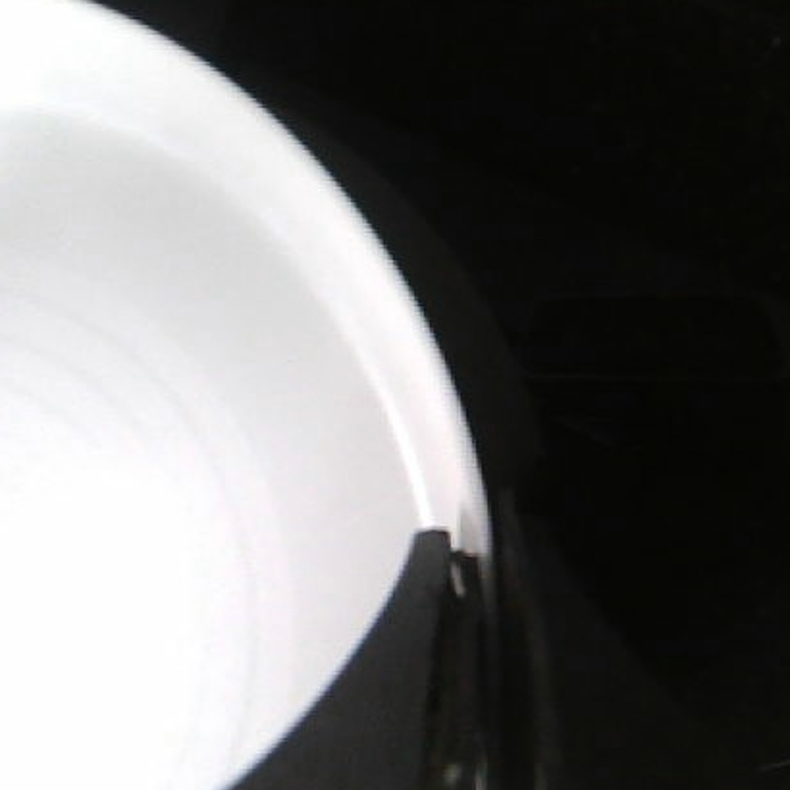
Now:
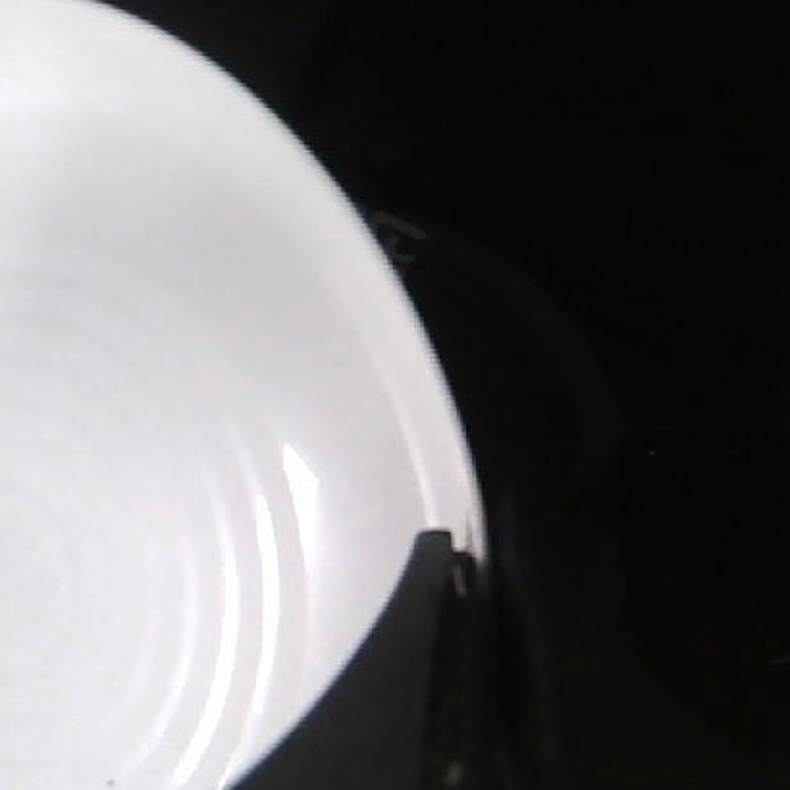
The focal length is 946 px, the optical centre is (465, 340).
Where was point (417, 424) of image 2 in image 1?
moved
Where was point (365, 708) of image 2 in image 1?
on the gripper
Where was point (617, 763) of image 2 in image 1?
on the gripper
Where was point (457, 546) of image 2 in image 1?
on the gripper
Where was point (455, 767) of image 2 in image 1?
on the gripper
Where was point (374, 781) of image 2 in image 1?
on the gripper
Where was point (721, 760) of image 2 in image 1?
on the gripper
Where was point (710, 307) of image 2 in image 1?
out of view
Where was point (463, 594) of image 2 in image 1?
on the gripper
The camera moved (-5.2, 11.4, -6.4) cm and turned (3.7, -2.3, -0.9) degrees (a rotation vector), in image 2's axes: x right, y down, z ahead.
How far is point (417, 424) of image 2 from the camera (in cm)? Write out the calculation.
In image 1: it moved, so can't triangulate
Estimated depth ≈ 13.0 cm
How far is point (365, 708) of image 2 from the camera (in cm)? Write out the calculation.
In image 1: it moves with the camera, so can't triangulate
Estimated depth ≈ 7.5 cm
